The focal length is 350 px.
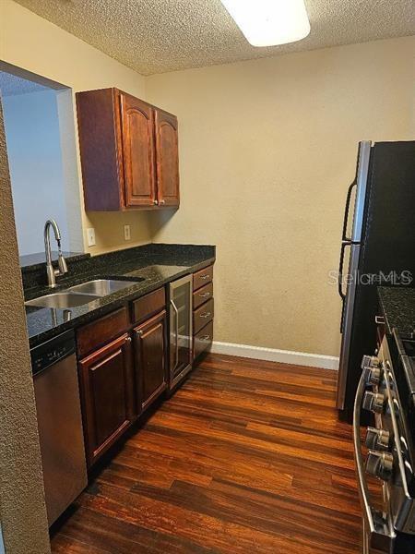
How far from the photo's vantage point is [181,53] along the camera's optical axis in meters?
2.54

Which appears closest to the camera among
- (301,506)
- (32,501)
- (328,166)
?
(32,501)

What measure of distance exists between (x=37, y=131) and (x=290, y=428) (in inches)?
138

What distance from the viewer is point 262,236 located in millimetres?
2951

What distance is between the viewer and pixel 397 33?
7.55ft

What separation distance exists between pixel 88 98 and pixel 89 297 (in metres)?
1.30

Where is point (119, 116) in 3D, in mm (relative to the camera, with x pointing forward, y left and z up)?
(2275, 573, 1040)

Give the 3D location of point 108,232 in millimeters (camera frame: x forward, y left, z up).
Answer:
(2754, 780, 352)

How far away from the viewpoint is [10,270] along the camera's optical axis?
723 mm

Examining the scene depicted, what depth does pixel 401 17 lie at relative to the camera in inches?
81.8

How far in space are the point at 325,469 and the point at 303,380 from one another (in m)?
0.96

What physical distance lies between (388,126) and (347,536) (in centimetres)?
249

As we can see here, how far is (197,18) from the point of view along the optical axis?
6.71 feet

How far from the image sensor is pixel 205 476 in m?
1.82

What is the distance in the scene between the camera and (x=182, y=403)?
250 cm

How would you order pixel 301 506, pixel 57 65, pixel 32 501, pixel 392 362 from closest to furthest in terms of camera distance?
pixel 32 501
pixel 392 362
pixel 301 506
pixel 57 65

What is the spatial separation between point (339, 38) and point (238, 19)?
1047 millimetres

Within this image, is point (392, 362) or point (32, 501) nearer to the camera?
point (32, 501)

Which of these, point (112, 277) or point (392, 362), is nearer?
point (392, 362)

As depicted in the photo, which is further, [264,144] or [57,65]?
[264,144]

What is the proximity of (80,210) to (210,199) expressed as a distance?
3.63ft

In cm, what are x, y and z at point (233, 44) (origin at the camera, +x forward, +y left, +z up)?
(242, -18, 160)

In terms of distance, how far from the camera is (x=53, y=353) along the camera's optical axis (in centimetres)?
140
